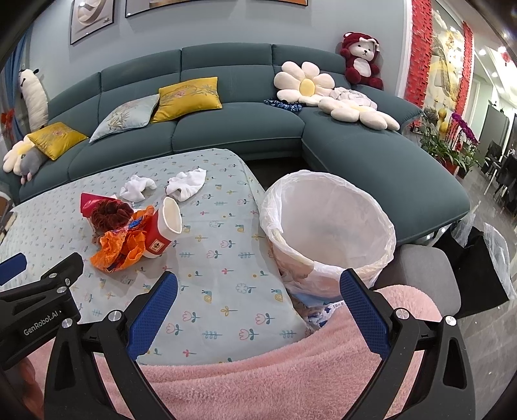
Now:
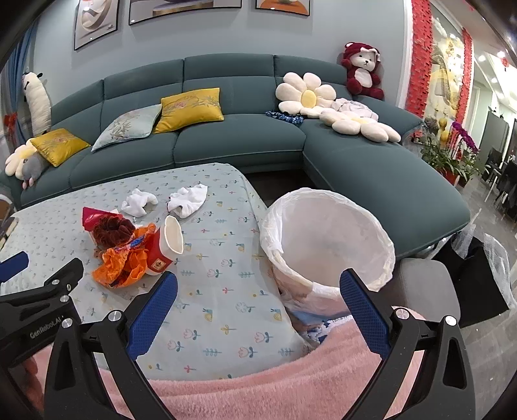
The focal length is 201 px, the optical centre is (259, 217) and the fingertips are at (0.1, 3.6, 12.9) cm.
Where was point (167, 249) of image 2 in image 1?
[166, 228]
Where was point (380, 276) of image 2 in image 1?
[382, 257]
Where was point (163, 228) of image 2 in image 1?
[161, 209]
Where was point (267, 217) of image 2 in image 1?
[267, 198]
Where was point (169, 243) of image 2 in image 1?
[167, 223]
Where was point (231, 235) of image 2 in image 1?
[231, 216]
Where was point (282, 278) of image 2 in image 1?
[283, 258]
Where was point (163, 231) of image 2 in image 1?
[162, 212]
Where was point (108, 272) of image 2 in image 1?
[106, 255]
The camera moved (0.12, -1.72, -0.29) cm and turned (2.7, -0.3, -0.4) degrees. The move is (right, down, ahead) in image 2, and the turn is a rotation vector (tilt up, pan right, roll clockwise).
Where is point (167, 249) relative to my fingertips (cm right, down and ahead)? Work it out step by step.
Match in image 1: (166, 228)
Lens distortion: too large to triangulate
Estimated depth ≈ 24.9 cm
Right of the camera ≈ -12.4 cm
Down from the camera ≈ 4.3 cm
From the fingertips = (right, down, depth) - fingertips = (-12.4, 4.3, 24.9) - (0.1, 3.6, 12.9) = (-12.5, 0.7, 12.0) cm
Would the fingertips close on that exact spot? no
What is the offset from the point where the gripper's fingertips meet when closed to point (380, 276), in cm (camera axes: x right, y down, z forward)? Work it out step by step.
Match in image 1: (382, 257)
Lens distortion: too large to triangulate
Estimated depth ≈ 27.6 cm
Right of the camera ≈ 19.8 cm
Down from the camera ≈ 9.6 cm
From the fingertips = (right, down, depth) - fingertips = (19.8, 9.6, 27.6) - (0.1, 3.6, 12.9) = (19.7, 6.0, 14.7) cm
Would the fingertips close on that exact spot? no
